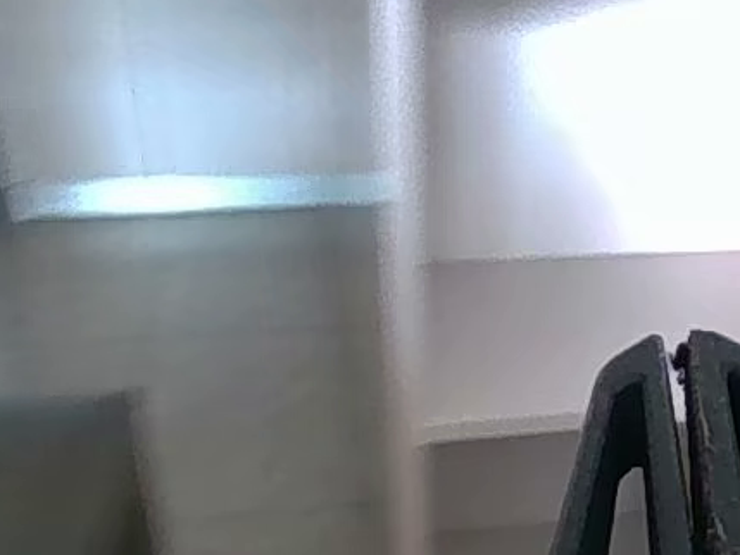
<question>What is the depth value of the point at (733, 257), in meters? Tell me briefly.</question>
<answer>In this image, the depth of the point at (733, 257) is roughly 1.12 m.</answer>
<question>Is the distance from the camera to the point at (73, 154) greater than the distance to the point at (438, 316)?</question>
<answer>yes</answer>
<question>How much distance separates the camera from the point at (301, 304), in meters? Tell me briefly.</question>
<answer>The camera sees the point at (301, 304) at a depth of 2.19 m.</answer>
<question>Is the distance from the camera to the point at (338, 433) greater than the distance to the point at (266, 126)?</question>
<answer>no</answer>
<question>Give me the depth of the point at (518, 285). I need it in meters. Tell me briefly.</question>
<answer>From the viewpoint of this photo, the point at (518, 285) is 1.07 m away.</answer>
<question>Tell me the distance between the point at (301, 304) and the point at (338, 433). I need it in meters. Tell me briefly.</question>
<answer>Taking depth into account, the point at (301, 304) and the point at (338, 433) are 0.49 m apart.</answer>
<question>Measure the straight-line distance from the point at (518, 285) to the point at (733, 257). I need it in meters. Tell me briefly.</question>
<answer>The distance from the point at (518, 285) to the point at (733, 257) is 0.24 m.</answer>
